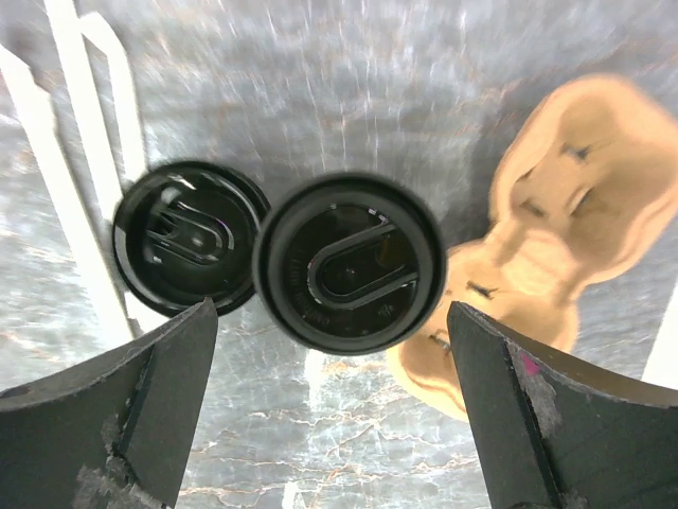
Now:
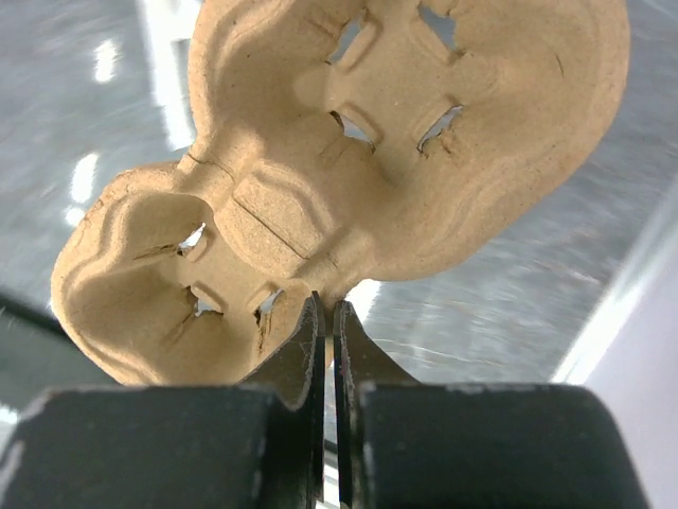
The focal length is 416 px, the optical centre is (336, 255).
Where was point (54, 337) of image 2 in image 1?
out of view
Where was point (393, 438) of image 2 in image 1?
on the gripper
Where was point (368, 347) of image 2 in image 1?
on the gripper
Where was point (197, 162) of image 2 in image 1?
moved
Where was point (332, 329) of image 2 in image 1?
on the gripper
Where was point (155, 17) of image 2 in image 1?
[102, 299]
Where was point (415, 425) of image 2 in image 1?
on the gripper
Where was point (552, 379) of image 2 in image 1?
out of view
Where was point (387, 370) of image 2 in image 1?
on the gripper
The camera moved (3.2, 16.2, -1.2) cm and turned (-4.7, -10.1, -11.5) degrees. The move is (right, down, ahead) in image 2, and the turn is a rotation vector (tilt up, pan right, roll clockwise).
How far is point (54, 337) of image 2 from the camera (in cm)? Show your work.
Match in image 1: out of view, so can't triangulate
Depth: about 41.9 cm
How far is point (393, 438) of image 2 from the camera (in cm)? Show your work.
Match in image 1: it moves with the camera, so can't triangulate
Depth: about 3.2 cm
